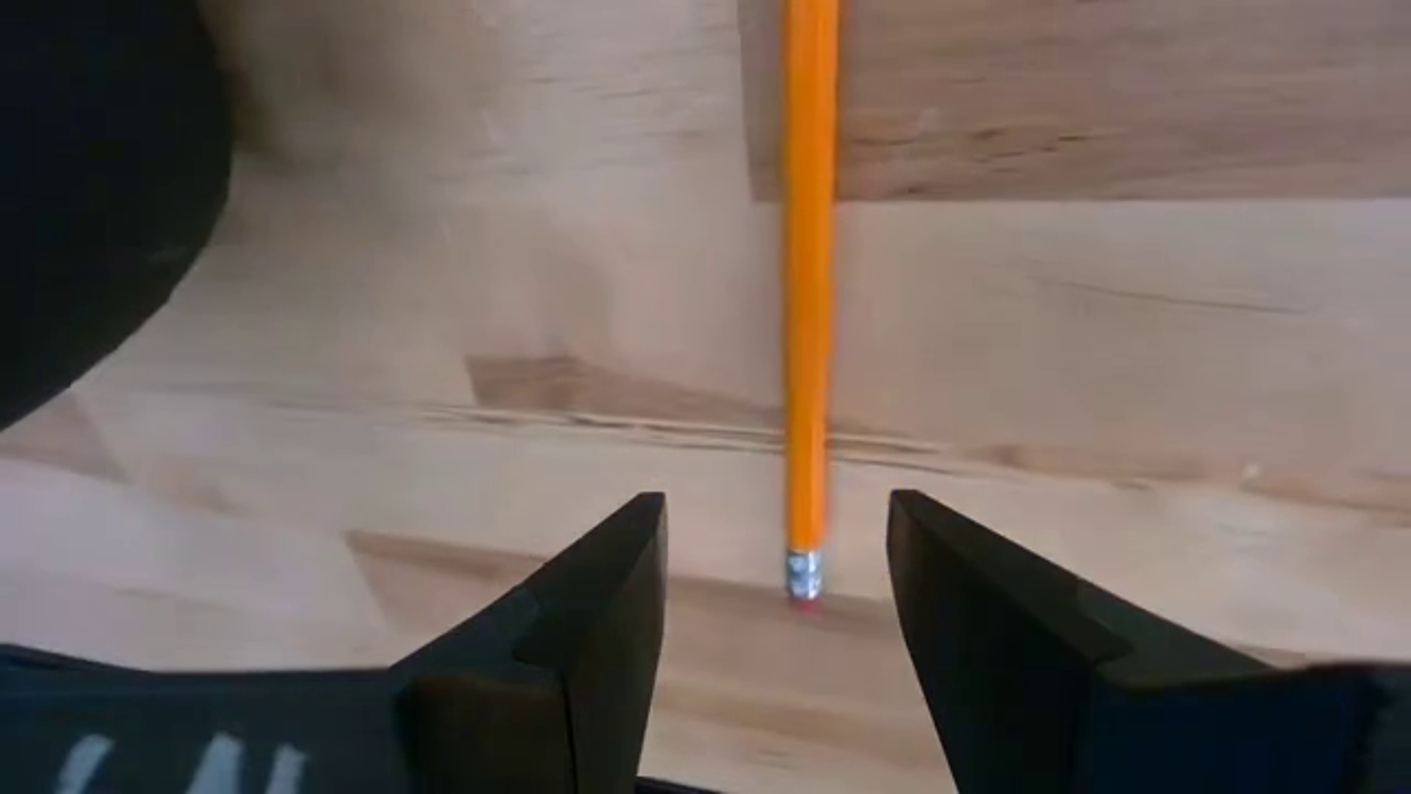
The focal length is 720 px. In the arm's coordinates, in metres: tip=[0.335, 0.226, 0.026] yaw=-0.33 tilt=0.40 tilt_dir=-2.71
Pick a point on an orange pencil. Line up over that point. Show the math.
Orange pencil: at (810, 102)
Where the gripper would land: (820, 418)
Gap right in the image ≈ -0.007 m
Gap up in the image ≈ 0.054 m
Image right, in the arm's axes = (cos(yaw), sin(yaw)) = (cos(-0.33), sin(-0.33)) = (0.946, -0.324)
Image up, in the arm's axes = (-sin(yaw), cos(yaw)) = (0.324, 0.946)
Move = gap right × image right + gap up × image up = -0.007 × (0.946, -0.324) + 0.054 × (0.324, 0.946) = (0.011, 0.053) m
Goal = tip + move = (0.335, 0.226) + (0.011, 0.053) = (0.346, 0.279) m
Length of the move = √(0.011² + 0.053²) = 0.054 m
Lined up already (within 0.02 m)? 0.054 ≥ 0.02, so no
